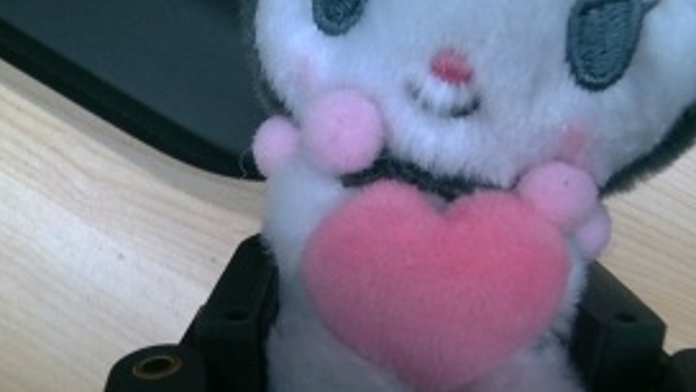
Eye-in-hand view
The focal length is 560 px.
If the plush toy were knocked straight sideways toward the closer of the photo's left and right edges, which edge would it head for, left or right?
right
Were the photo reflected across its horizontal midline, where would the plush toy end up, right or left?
right
